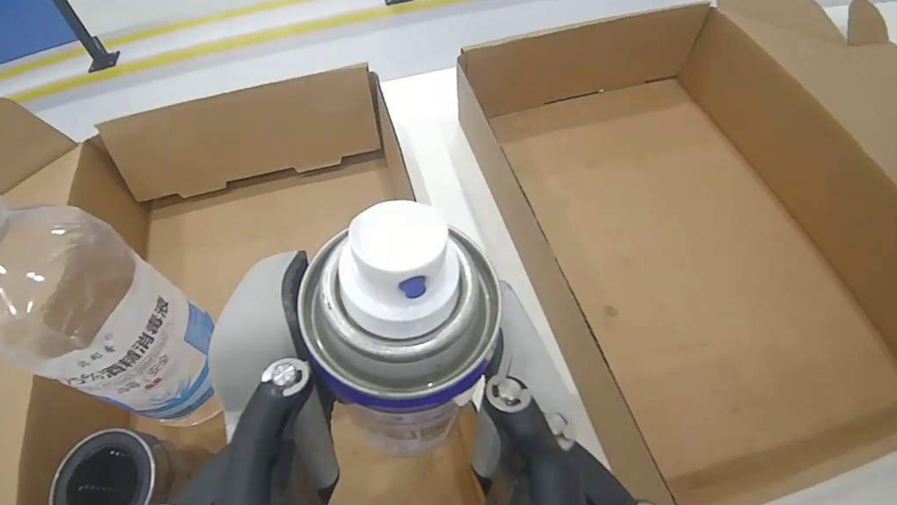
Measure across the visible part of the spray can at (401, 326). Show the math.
Real size ≈ 5.0 cm
Edge pixels: (326, 382), (488, 263)
Apparent size = √((488 - 326)² + (382 - 263)²) = 201 px
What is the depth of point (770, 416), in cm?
22.8
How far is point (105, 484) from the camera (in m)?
0.19
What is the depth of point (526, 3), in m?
1.84
